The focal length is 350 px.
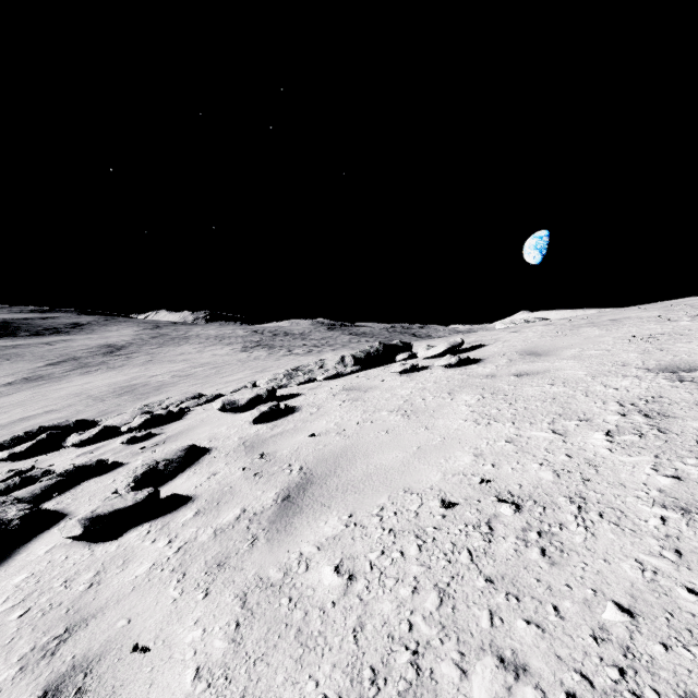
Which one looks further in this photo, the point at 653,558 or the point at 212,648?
the point at 212,648

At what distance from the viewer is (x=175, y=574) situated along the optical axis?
6.30ft

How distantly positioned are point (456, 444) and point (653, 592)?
1.49 metres

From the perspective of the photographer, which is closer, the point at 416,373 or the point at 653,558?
the point at 653,558

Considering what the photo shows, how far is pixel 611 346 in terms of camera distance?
14.4ft

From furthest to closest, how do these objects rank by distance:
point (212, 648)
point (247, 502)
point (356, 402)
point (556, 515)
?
point (356, 402)
point (247, 502)
point (556, 515)
point (212, 648)

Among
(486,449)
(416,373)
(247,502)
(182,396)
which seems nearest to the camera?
(486,449)

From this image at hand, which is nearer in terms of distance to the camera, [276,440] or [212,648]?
[212,648]

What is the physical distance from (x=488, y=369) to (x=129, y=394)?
17.9 meters

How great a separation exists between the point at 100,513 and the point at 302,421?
2.29 m

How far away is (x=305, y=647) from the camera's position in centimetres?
125

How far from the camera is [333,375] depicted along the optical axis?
25.9 feet

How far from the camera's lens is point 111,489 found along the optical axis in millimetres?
3807

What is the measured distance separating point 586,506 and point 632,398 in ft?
4.70

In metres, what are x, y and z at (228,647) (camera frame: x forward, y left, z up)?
(1.35, 0.46, -1.15)

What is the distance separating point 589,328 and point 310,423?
17.6 ft

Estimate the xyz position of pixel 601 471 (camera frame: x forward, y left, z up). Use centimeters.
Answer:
(179, -130, -63)

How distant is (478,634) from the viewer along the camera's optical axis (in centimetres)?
113

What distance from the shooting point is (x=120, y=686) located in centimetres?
130

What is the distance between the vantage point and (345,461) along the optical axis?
2.84 m

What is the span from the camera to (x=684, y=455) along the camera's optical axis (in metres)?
1.74

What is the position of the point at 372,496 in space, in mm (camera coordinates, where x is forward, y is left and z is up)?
(2170, -146, -919)

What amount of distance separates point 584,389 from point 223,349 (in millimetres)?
45923
